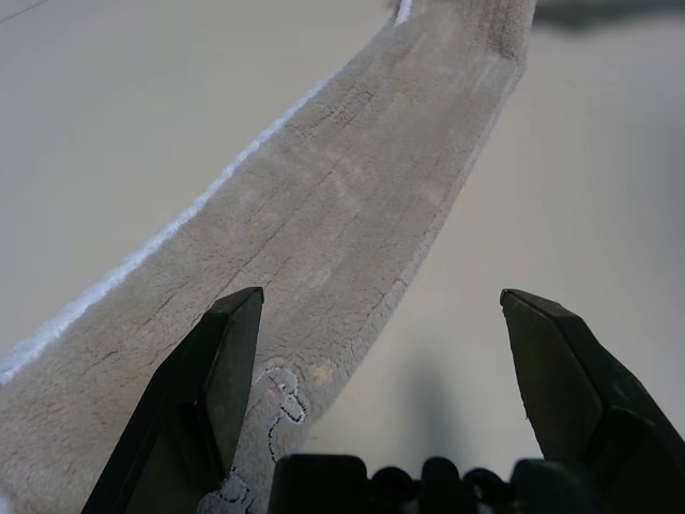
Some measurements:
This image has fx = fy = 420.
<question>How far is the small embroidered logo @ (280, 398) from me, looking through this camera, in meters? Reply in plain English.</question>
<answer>In camera coordinates, the small embroidered logo @ (280, 398) has a depth of 0.165 meters.</answer>
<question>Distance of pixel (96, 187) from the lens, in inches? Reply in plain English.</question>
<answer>The z-distance from the camera to pixel (96, 187) is 9.5 inches.</answer>
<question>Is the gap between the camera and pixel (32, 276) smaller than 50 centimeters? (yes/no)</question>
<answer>yes</answer>
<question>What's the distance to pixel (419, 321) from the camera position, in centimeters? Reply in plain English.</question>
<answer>Relative to the camera, pixel (419, 321) sits at a depth of 19.2 centimeters.</answer>
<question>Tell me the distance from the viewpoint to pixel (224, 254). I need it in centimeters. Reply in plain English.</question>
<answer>Seen from the camera, pixel (224, 254) lies at a depth of 20.4 centimeters.</answer>
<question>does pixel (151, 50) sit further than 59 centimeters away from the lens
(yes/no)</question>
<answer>no</answer>
